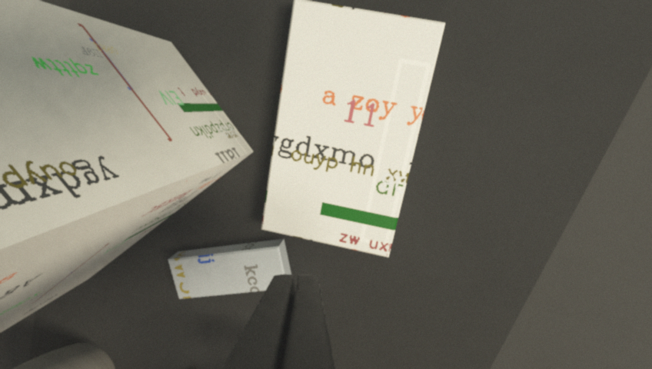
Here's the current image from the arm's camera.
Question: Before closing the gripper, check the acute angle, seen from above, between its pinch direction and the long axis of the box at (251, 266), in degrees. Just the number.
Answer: 11

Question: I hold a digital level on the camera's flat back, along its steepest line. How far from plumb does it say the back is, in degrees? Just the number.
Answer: 75

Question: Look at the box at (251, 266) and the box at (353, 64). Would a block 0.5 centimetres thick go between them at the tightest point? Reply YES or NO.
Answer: YES.

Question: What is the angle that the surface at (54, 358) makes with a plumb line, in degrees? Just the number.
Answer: 15

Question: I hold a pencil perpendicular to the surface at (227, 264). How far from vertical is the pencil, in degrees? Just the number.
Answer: 0

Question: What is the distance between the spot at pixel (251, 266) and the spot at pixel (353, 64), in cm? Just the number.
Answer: 10.5

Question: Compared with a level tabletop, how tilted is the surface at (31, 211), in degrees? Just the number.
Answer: 90

